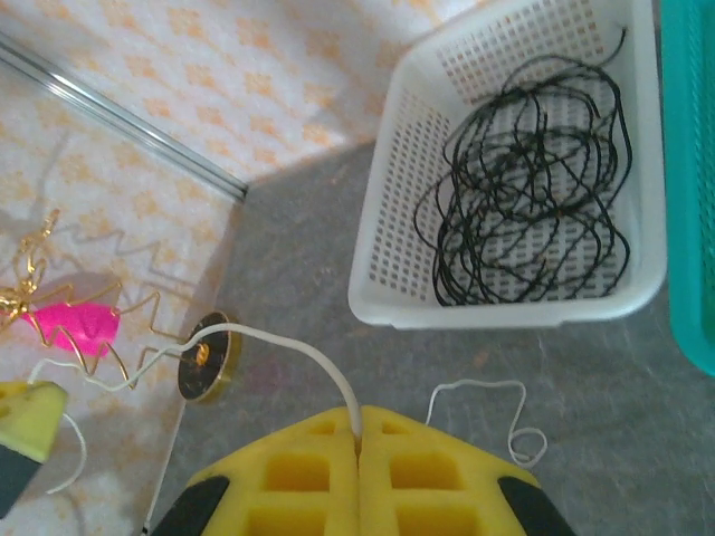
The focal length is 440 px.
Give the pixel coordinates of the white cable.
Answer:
(293, 342)

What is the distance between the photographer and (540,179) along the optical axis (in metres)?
0.45

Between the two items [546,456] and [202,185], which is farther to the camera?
[202,185]

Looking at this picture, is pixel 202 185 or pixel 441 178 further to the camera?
pixel 202 185

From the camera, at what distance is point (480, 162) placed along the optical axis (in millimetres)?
486

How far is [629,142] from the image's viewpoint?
399 millimetres

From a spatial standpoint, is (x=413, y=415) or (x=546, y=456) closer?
(x=546, y=456)

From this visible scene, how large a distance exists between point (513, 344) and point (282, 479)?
0.38 metres

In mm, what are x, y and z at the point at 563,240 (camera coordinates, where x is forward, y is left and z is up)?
(412, -191, 23)

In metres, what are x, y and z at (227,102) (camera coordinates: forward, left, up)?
(0.707, 0.219, 0.264)

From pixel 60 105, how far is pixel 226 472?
87.0 cm

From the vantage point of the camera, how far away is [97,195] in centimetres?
75.6

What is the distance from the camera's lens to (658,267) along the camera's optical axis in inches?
10.35

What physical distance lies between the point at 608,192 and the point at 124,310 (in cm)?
76.1

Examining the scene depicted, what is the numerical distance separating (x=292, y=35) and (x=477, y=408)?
0.50 m

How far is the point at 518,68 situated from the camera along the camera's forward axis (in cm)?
49.8

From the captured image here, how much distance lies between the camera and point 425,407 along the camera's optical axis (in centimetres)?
44.9

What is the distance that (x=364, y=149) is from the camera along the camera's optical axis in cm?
69.2
